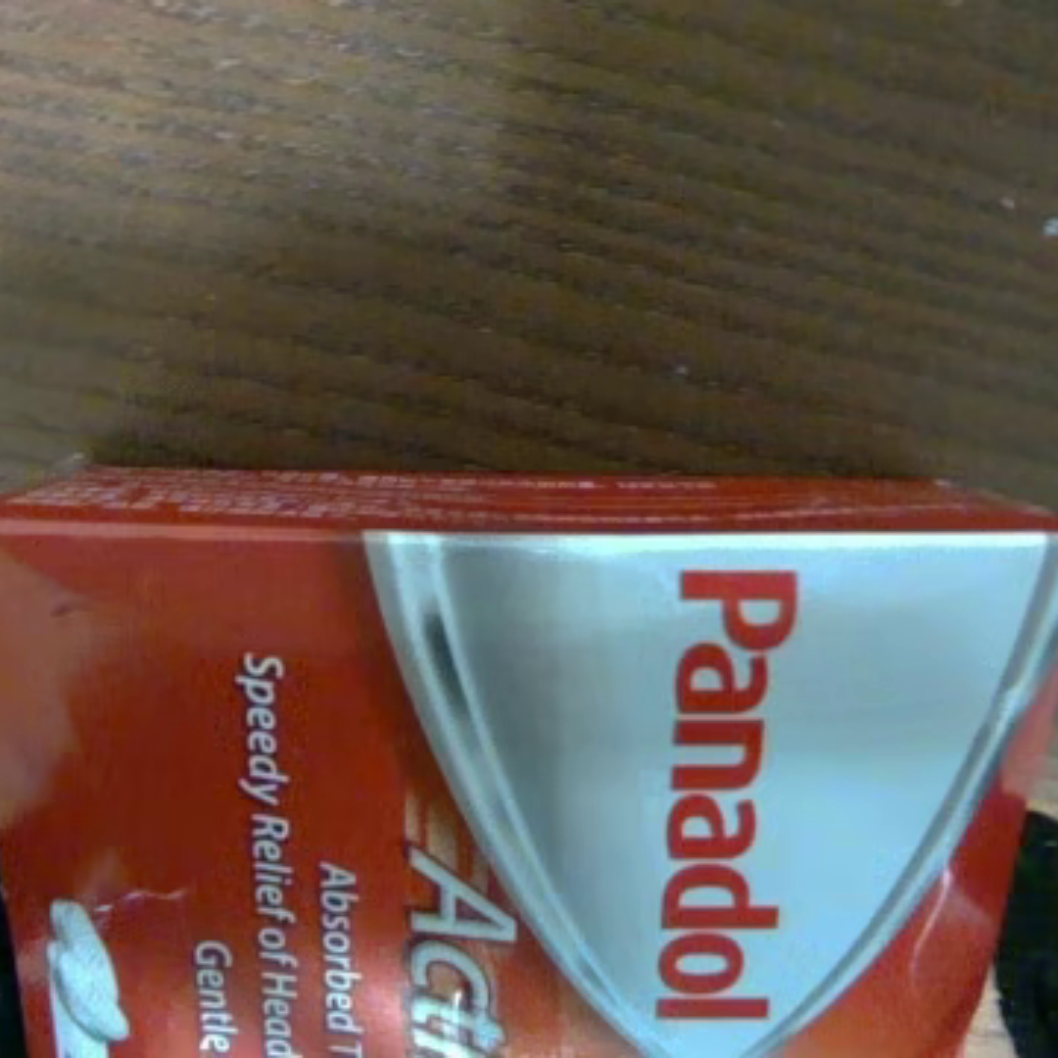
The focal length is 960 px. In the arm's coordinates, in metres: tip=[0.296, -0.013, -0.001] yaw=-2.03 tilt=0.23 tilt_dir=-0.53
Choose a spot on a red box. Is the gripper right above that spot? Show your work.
Red box: at (501, 765)
Spot straight below the gripper: (495, 869)
Offset right in the picture ≈ 0.000 m
Offset up in the picture ≈ 0.021 m
Picture right, in the arm's axes = (cos(yaw), sin(yaw)) = (cos(-2.03), sin(-2.03)) = (-0.443, -0.896)
Picture up, in the arm's axes = (-sin(yaw), cos(yaw)) = (0.896, -0.443)
Move = offset right · picture right + offset up · picture up = 0.000 · (-0.443, -0.896) + 0.021 · (0.896, -0.443) = (0.019, -0.009) m
Goal = tip + move = (0.296, -0.013) + (0.019, -0.009) = (0.315, -0.022) m
Length of the move = √(0.019² + (-0.009)²) = 0.021 m
Lined up (within 0.02 m)? 0.021 ≥ 0.02, so no
